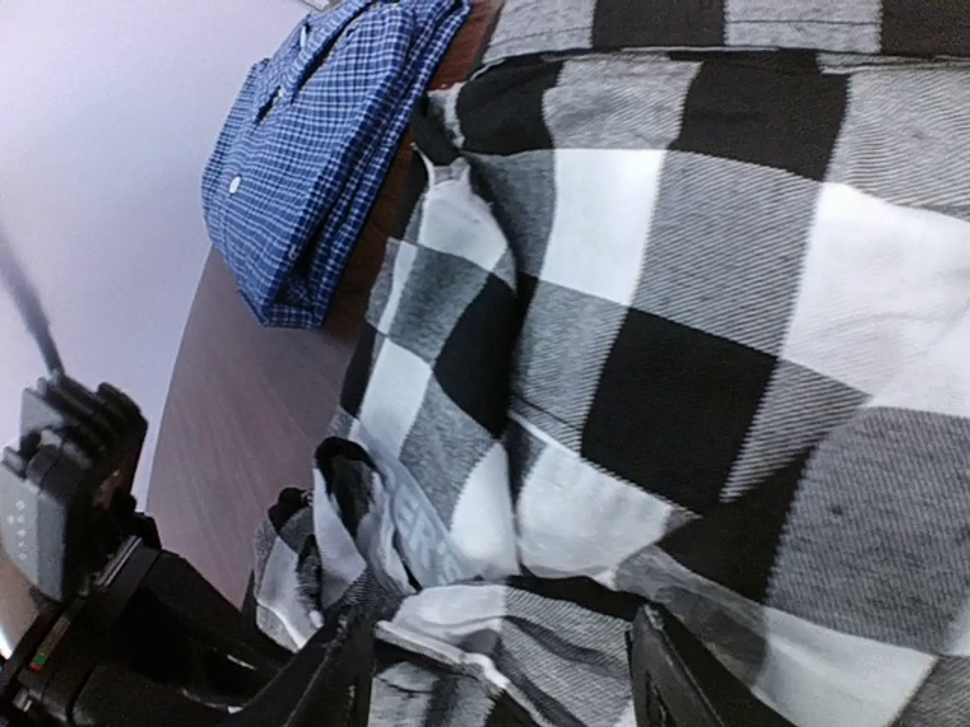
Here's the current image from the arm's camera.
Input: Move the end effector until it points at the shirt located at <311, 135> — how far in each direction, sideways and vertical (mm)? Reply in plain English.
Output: 107 mm left and 100 mm up, then it's aligned.
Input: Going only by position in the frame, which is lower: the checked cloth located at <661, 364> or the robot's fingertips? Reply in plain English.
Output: The robot's fingertips are lower in the frame.
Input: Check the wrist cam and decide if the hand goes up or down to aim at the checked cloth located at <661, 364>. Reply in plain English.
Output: Head up to aim at the checked cloth located at <661, 364>.
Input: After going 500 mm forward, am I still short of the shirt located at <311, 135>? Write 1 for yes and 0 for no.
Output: 0
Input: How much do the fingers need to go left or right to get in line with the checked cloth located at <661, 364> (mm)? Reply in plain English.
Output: 37 mm right, roughly.
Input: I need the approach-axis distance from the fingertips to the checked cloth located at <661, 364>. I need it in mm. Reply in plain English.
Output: I'd say 43 mm.
